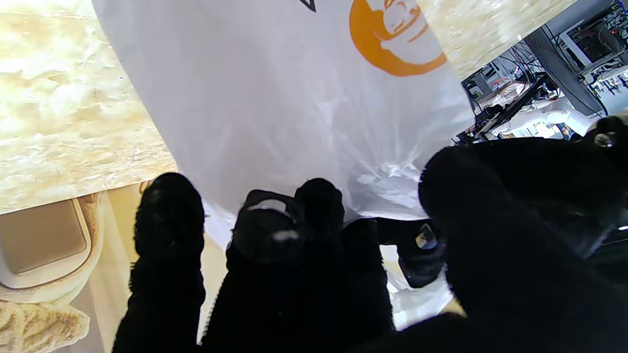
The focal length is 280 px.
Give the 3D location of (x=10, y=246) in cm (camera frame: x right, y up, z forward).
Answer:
(-38.7, -8.9, 33.1)

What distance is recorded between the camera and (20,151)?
0.269 meters

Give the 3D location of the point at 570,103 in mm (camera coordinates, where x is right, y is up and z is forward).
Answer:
(1256, 357, 1377)

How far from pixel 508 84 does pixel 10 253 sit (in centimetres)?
198.6

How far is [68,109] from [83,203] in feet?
0.747

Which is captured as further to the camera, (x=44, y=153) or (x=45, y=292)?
(x=45, y=292)

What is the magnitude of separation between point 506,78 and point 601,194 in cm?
177.9

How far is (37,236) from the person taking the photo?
355mm

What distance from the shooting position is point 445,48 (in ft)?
1.814

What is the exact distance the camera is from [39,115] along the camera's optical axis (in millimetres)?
239

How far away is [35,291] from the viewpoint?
322 millimetres

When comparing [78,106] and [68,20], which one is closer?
[68,20]

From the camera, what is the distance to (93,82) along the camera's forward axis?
0.236m

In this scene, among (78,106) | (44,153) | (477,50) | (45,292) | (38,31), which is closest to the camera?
(38,31)

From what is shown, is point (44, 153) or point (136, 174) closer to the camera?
point (44, 153)

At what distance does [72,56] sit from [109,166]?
0.704ft

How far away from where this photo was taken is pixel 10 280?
313 millimetres

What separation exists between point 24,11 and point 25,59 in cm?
4.3

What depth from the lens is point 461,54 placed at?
2.068 feet

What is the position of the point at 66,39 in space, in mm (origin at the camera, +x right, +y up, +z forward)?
(-180, 100, 191)

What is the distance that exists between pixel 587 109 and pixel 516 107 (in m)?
0.286

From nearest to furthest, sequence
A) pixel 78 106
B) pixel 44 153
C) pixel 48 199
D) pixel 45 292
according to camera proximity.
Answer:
pixel 78 106, pixel 44 153, pixel 45 292, pixel 48 199

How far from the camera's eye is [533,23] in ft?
2.219
